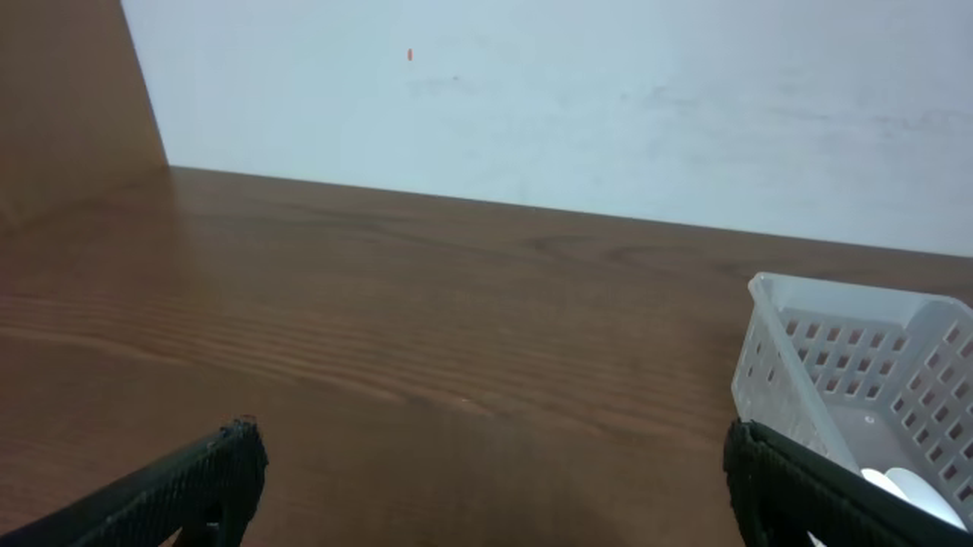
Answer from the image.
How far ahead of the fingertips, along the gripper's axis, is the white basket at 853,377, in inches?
Roughly 8.0 in.
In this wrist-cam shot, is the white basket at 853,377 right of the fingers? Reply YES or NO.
YES
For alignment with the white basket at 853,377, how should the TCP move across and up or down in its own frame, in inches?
Right: 9.9 in, down: 5.6 in.
